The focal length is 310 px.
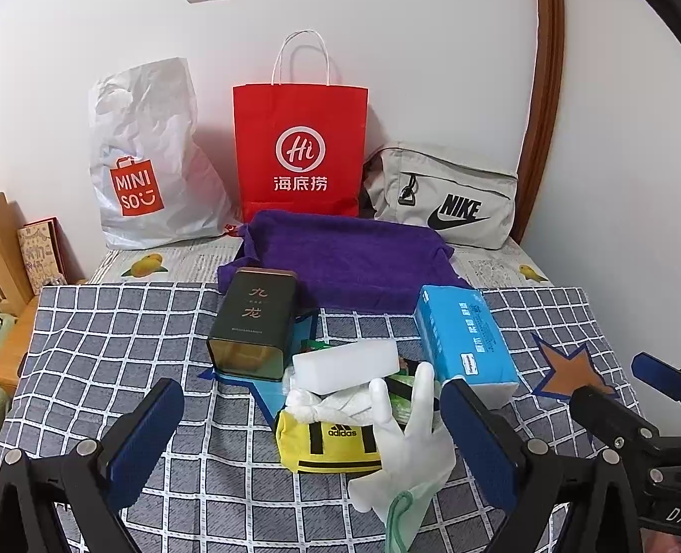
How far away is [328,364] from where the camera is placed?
0.241 m

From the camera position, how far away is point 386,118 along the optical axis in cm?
61.2

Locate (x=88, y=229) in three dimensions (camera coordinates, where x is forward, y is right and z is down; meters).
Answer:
(0.599, -0.652, -0.135)

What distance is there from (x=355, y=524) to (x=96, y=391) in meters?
0.312

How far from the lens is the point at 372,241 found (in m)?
0.561

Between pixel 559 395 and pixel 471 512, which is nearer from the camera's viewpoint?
pixel 471 512

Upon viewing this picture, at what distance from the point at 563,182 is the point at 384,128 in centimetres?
48.4

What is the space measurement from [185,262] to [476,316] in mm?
447

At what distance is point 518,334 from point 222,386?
418mm

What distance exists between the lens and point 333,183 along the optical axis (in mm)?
548

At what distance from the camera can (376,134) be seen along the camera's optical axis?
0.630 m

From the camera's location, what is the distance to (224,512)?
7.28 inches

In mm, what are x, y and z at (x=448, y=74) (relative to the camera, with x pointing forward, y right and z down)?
(561, 256, -462)

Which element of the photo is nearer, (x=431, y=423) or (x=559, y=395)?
(x=431, y=423)

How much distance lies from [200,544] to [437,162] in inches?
26.44

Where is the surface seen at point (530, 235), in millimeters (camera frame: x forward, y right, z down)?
(764, 554, -125)

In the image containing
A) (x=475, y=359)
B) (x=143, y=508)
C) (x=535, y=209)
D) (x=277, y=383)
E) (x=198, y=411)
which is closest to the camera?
(x=143, y=508)

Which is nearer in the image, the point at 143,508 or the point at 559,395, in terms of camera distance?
the point at 143,508

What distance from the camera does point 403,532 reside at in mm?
180

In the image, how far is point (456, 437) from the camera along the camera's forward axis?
92 millimetres

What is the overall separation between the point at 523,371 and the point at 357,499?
0.283 m

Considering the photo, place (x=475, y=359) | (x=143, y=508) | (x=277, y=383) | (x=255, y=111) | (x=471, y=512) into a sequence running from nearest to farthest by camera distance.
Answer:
1. (x=143, y=508)
2. (x=471, y=512)
3. (x=475, y=359)
4. (x=277, y=383)
5. (x=255, y=111)

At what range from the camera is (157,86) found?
1.052 feet
